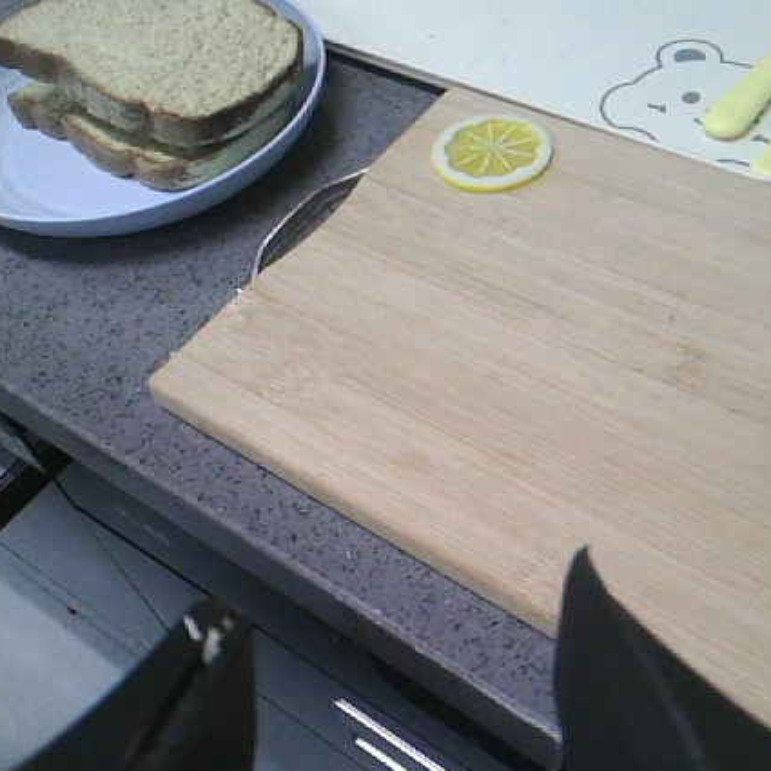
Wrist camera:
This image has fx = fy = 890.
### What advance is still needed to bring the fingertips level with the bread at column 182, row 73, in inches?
15.1 in

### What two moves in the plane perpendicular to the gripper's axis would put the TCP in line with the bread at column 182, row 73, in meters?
0.105 m to the left and 0.073 m up

